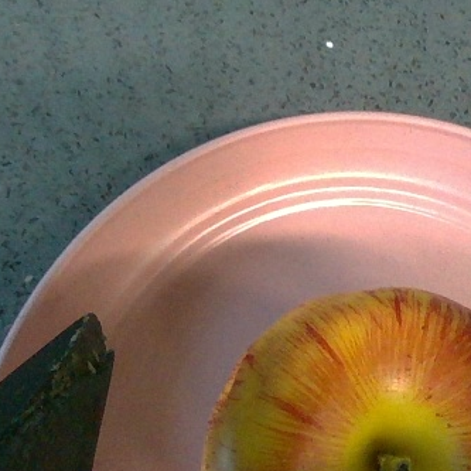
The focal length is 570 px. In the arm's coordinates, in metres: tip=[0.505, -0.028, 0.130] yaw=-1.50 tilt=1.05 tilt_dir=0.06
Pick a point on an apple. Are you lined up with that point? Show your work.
Apple: pixel (395, 420)
Going straight down, the gripper lands at: (327, 331)
Gap right in the picture ≈ 0.012 m
Gap up in the picture ≈ -0.015 m
Picture right, in the arm's axes = (cos(yaw), sin(yaw)) = (cos(-1.50), sin(-1.50)) = (0.071, -0.997)
Picture up, in the arm's axes = (-sin(yaw), cos(yaw)) = (0.997, 0.071)
Move = gap right × picture right + gap up × picture up = 0.012 × (0.071, -0.997) + (-0.015) × (0.997, 0.071) = (-0.014, -0.013) m
Target = tip + move = (0.505, -0.028) + (-0.014, -0.013) = (0.491, -0.041) m
Length of the move = √((-0.014)² + (-0.013)²) = 0.019 m
Lined up (within 0.02 m)? 0.019 < 0.02, so yes
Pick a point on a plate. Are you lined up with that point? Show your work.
Plate: pixel (294, 195)
Going straight down, the gripper lands at: (327, 331)
Gap right in the picture ≈ -0.003 m
Gap up in the picture ≈ 0.060 m
Picture right, in the arm's axes = (cos(yaw), sin(yaw)) = (cos(-1.50), sin(-1.50)) = (0.071, -0.997)
Picture up, in the arm's axes = (-sin(yaw), cos(yaw)) = (0.997, 0.071)
Move = gap right × picture right + gap up × picture up = -0.003 × (0.071, -0.997) + 0.060 × (0.997, 0.071) = (0.060, 0.007) m
Target = tip + move = (0.505, -0.028) + (0.060, 0.007) = (0.565, -0.021) m
Length of the move = √(0.060² + 0.007²) = 0.060 m
Lined up (within 0.02 m)? 0.060 ≥ 0.02, so no
